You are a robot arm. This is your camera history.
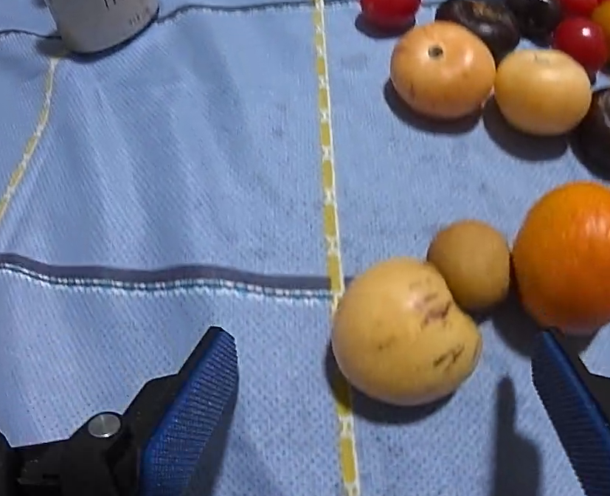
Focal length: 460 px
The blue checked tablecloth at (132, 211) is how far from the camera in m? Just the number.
0.173
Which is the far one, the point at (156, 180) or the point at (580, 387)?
point at (156, 180)
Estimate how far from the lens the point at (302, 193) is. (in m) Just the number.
0.170
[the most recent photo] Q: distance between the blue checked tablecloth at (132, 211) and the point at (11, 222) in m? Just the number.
0.066
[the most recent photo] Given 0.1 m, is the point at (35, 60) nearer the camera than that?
no
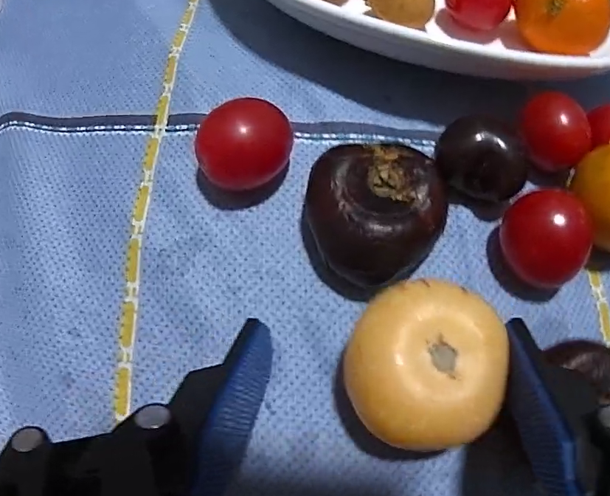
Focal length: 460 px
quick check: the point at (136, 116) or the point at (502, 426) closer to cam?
point at (502, 426)
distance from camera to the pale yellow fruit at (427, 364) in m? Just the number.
0.096
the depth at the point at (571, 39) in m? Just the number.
0.150
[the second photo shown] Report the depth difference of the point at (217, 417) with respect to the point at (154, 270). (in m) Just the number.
-0.054
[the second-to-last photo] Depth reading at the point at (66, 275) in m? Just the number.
0.161
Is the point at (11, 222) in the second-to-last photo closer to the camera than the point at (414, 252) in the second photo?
no
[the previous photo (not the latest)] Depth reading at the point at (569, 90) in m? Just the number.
0.146
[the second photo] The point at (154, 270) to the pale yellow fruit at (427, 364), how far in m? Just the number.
0.088
